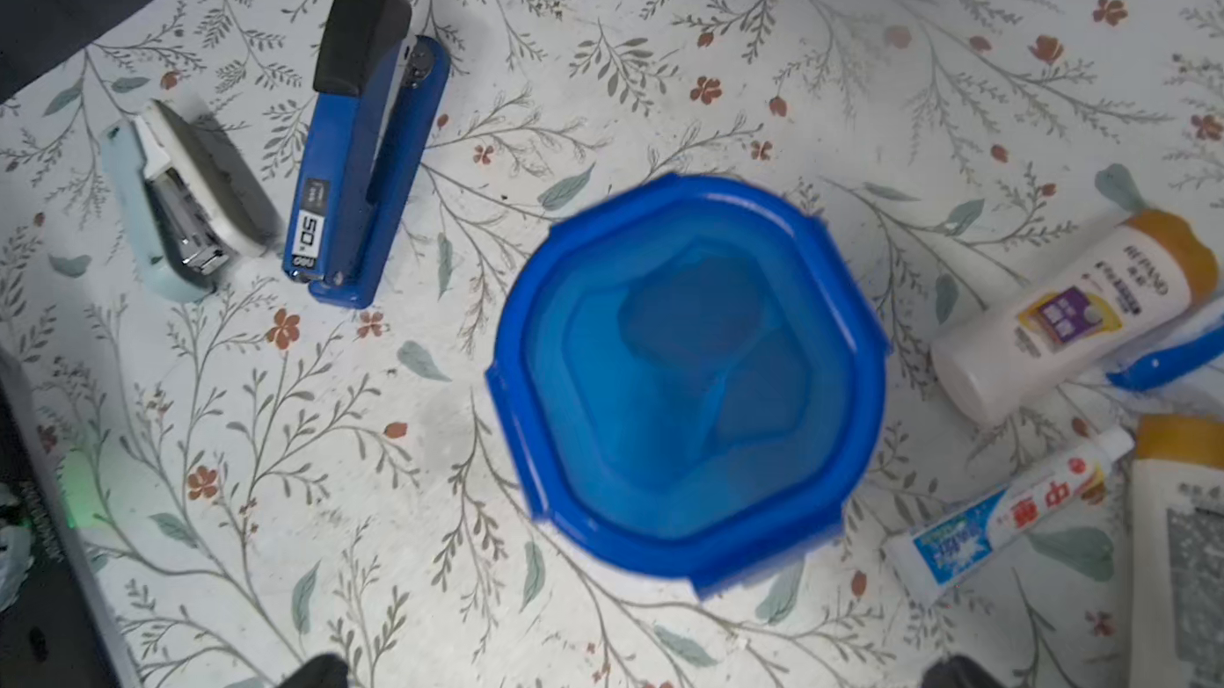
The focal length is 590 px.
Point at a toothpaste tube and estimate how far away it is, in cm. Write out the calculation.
Location: (932, 558)
Edges: (900, 579), (1114, 428)
Size in pixels = √((1114 - 900)² + (579 - 428)²) = 262 px
Real size ≈ 10.5 cm
Depth = focal length × real size / size in pixels = 590 × 10.5 / 262 = 23.6 cm
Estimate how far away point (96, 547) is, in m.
0.280
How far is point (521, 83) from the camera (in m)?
0.329
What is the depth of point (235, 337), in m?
0.303
